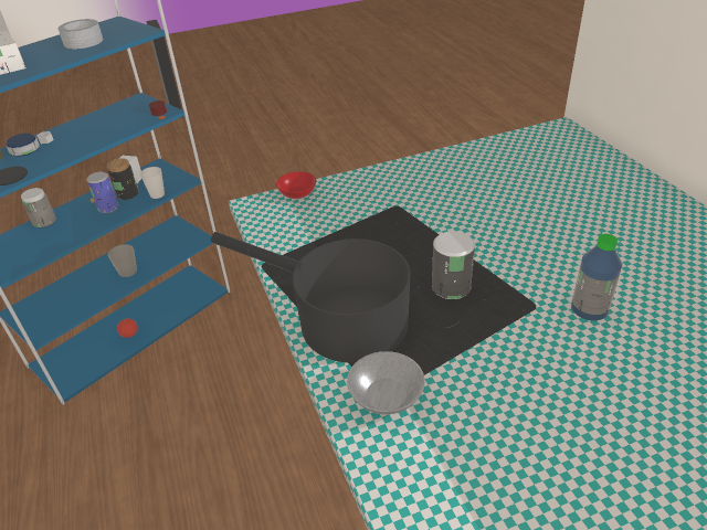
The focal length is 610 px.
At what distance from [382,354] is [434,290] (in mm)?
210

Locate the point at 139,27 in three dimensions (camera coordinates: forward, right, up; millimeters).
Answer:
(1855, -648, 721)

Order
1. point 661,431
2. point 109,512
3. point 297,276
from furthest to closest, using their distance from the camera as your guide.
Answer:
1. point 109,512
2. point 297,276
3. point 661,431

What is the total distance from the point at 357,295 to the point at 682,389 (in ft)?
1.848

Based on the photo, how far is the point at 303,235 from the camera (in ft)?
4.350

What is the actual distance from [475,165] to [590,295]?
56.3cm

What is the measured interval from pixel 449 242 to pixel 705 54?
674mm

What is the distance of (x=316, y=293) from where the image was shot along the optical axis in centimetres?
115.0

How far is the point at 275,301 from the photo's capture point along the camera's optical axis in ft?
3.824

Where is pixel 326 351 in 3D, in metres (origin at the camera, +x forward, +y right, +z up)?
(1.036, -0.046, -0.147)

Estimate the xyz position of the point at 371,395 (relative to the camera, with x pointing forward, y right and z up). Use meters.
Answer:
(0.975, 0.029, -0.209)

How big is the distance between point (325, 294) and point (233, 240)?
0.204 metres

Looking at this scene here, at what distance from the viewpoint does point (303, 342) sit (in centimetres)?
107.9

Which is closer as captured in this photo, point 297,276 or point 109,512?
point 297,276

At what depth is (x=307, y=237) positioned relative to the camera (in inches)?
51.92

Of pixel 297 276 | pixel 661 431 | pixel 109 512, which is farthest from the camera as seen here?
pixel 109 512

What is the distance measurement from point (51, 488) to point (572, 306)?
62.86 inches

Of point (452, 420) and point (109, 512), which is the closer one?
point (452, 420)

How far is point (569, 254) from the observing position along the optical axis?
123.0cm

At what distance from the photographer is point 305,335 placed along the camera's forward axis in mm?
1063

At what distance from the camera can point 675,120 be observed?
4.424 ft

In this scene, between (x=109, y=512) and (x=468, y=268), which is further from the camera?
(x=109, y=512)

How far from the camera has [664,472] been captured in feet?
2.795
